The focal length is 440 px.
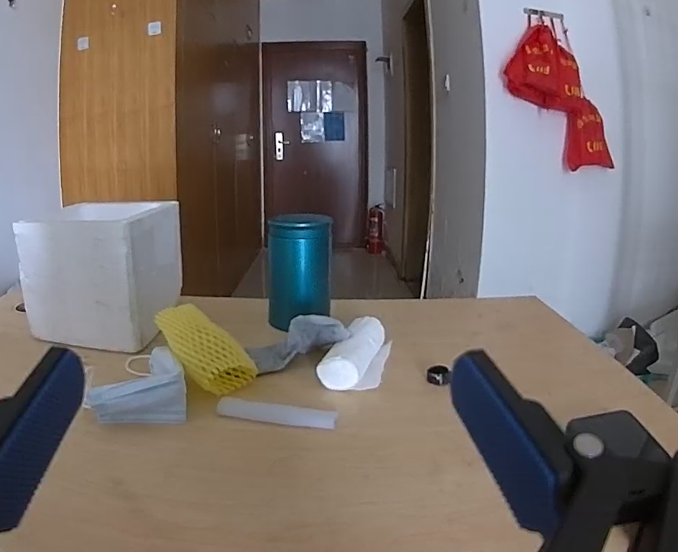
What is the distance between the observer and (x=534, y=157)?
1.62m

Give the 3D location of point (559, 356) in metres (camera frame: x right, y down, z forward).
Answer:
(0.277, 0.105, 0.492)

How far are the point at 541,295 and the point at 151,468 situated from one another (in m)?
1.82

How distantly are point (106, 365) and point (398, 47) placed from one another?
333.2 cm

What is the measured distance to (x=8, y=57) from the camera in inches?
45.23

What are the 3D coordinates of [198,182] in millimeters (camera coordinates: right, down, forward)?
(-686, -457, 2039)

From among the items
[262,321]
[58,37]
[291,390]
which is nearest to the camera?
[291,390]

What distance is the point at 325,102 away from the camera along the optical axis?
3965 mm

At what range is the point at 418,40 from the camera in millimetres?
2803

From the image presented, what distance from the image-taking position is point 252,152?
11.983ft

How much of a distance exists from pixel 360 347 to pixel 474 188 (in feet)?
4.94

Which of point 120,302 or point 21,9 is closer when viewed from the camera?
point 120,302

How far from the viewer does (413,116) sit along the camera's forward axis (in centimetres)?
296.9

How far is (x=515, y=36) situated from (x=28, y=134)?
2030mm

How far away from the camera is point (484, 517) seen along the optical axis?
0.26m

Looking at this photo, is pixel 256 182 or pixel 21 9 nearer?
pixel 21 9

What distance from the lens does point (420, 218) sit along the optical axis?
124.72 inches

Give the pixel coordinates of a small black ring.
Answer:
(438, 374)
